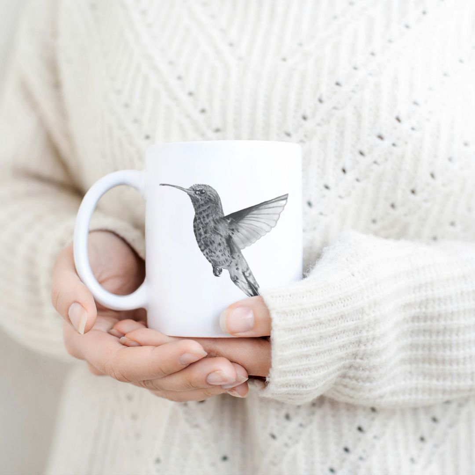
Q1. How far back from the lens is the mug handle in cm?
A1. 37.8 centimeters.

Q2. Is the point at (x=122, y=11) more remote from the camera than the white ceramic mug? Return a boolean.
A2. True

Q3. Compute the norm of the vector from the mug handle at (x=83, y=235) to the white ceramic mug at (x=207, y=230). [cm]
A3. 7.2 centimeters.

